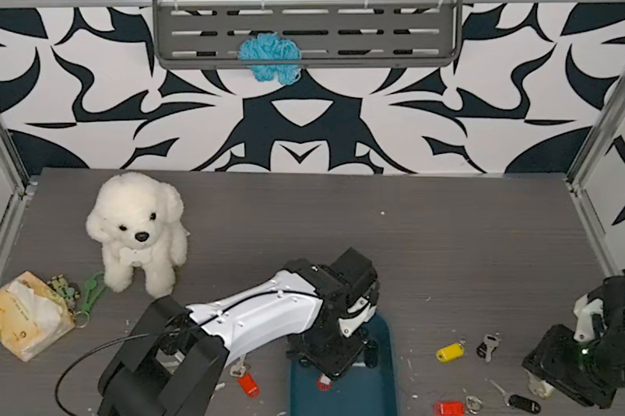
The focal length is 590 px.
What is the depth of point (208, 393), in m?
0.552
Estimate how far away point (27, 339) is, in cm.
94.3
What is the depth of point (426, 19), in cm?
99.0
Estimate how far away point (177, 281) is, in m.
1.041
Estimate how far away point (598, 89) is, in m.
1.105
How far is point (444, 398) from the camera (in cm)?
93.3
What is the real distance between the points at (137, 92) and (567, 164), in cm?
90.8
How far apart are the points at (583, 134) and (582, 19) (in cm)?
26.2
